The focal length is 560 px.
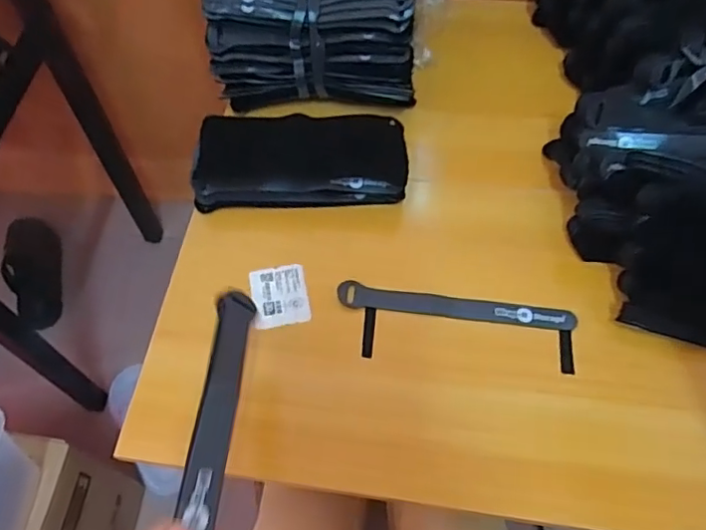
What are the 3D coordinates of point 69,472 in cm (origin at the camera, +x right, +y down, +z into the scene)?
(-33.3, 24.4, 63.8)

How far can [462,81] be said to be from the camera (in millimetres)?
634

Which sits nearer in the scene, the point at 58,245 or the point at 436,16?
the point at 436,16

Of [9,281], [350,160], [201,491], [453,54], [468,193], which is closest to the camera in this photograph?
[201,491]

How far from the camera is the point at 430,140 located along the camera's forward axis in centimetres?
60.8

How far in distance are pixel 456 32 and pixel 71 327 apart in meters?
0.839

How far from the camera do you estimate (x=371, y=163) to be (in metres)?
0.530

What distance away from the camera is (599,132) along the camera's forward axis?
528mm

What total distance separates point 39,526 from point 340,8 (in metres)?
0.640

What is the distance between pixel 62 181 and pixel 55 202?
0.155 ft

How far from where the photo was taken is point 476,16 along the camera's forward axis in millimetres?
696

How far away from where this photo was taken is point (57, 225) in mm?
1161

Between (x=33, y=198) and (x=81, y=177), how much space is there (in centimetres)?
11.0

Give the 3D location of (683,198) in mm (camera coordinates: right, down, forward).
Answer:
(257, -52, 456)

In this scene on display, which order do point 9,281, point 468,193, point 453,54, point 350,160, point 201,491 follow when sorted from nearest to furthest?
point 201,491 < point 350,160 < point 468,193 < point 453,54 < point 9,281

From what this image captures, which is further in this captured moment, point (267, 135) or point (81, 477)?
point (81, 477)

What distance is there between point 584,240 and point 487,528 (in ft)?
0.855

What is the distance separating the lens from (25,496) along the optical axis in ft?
1.922

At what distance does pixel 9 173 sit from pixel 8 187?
28mm

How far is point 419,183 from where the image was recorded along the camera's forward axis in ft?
1.961

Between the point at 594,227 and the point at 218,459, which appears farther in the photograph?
the point at 594,227

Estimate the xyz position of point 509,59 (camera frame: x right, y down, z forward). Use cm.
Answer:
(17.6, -23.3, 64.8)

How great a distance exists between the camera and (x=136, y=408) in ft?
1.460
